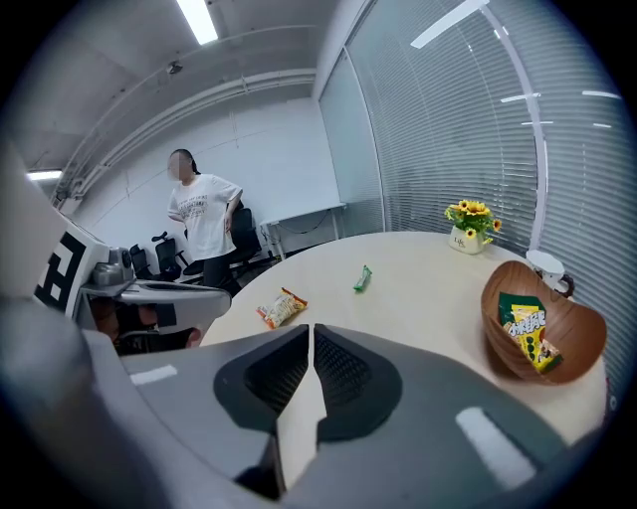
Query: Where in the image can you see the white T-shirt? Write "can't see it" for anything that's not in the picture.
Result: (204, 219)
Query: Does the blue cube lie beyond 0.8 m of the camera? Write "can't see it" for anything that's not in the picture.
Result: can't see it
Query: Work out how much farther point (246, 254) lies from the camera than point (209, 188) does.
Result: Around 0.90 m, I think.
